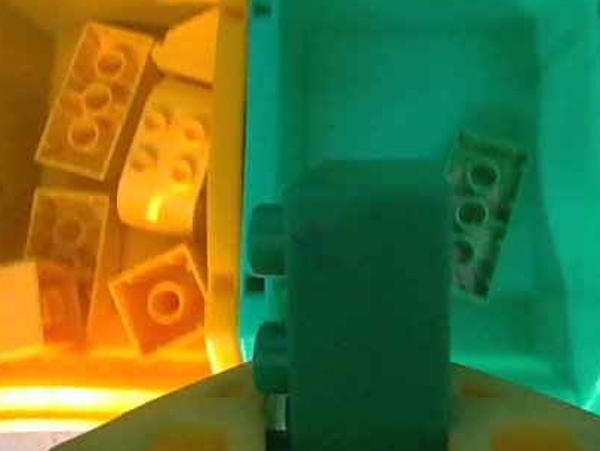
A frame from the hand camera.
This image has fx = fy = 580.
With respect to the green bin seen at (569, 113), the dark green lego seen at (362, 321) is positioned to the left in the frame.
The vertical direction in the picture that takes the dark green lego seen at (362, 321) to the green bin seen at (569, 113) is up.
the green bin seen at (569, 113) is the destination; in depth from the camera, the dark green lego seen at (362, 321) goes farther
